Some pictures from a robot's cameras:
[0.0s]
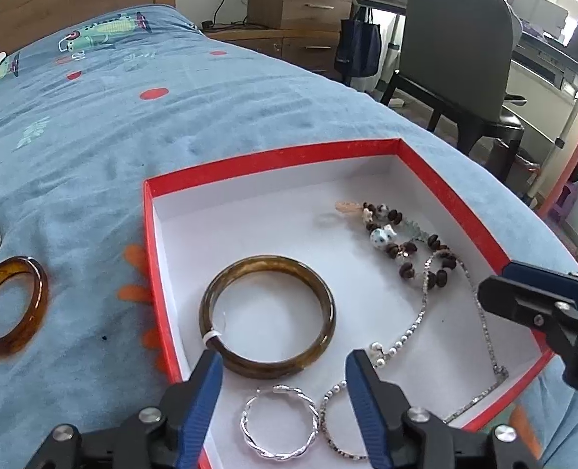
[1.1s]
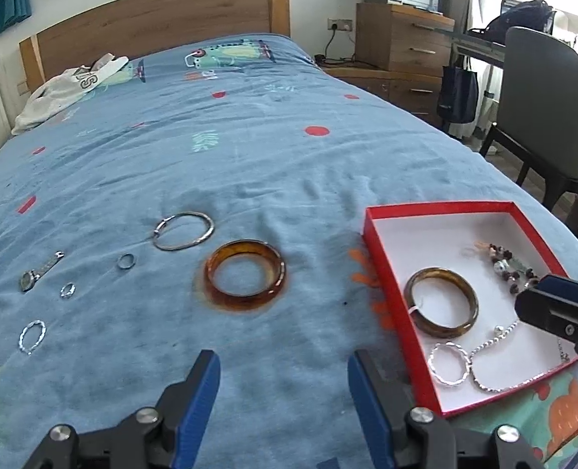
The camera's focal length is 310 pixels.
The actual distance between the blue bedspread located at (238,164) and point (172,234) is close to 16.8 centimetres.
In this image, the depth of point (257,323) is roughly 23.9 centimetres.
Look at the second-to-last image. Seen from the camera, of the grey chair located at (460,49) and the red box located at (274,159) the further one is the grey chair.
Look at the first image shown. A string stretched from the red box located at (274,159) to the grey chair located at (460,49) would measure 88.8 centimetres.
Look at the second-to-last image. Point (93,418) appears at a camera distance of 11.0 centimetres.
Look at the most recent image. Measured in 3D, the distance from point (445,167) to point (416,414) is 45.0 centimetres.
